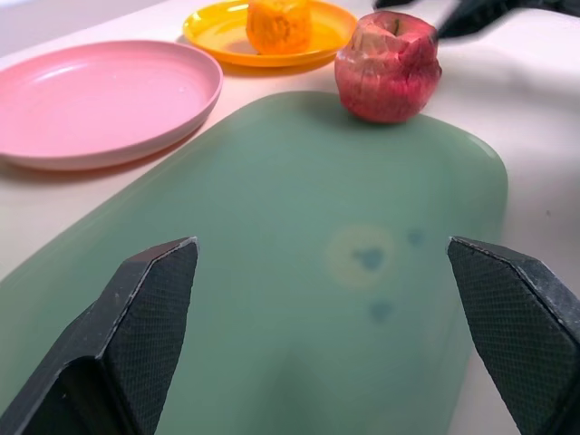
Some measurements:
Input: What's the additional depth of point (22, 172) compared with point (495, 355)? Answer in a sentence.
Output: Depth-wise, point (22, 172) exceeds point (495, 355) by 0.164 metres.
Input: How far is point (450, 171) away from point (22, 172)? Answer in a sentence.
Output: Point (22, 172) lies at a distance from point (450, 171) of about 0.292 metres.
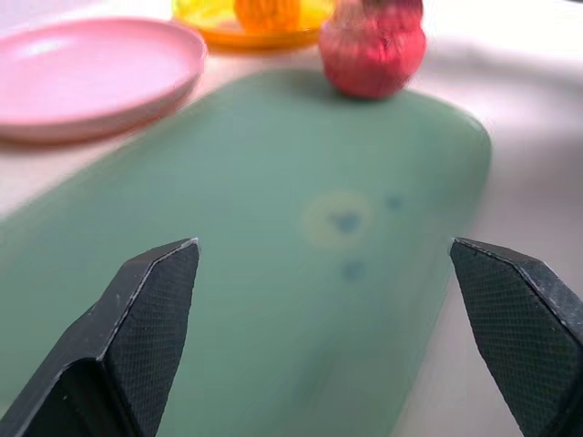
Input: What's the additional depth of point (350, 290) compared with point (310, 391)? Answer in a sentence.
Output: Depth-wise, point (350, 290) exceeds point (310, 391) by 0.033 metres.
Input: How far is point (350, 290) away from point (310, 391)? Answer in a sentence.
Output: Point (310, 391) lies at a distance from point (350, 290) of about 0.048 metres.
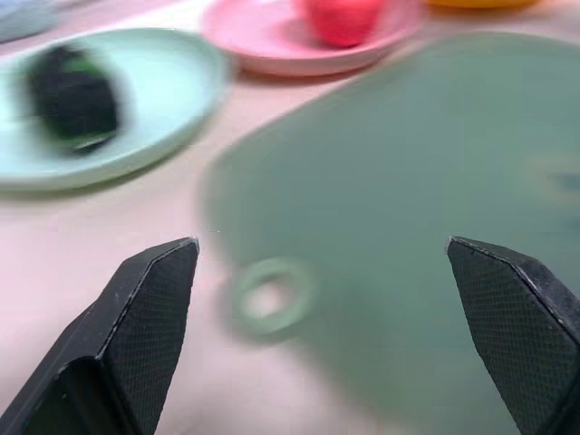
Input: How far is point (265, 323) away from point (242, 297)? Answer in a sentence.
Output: Point (242, 297) lies at a distance from point (265, 323) of about 0.015 metres.
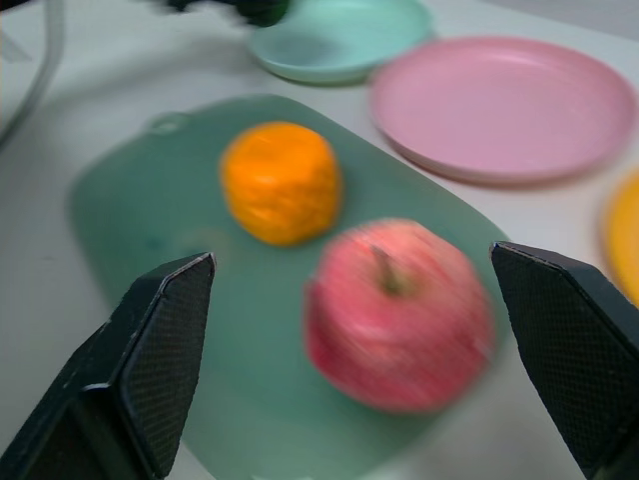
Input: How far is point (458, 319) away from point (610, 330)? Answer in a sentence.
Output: Point (610, 330) lies at a distance from point (458, 319) of about 0.075 metres.
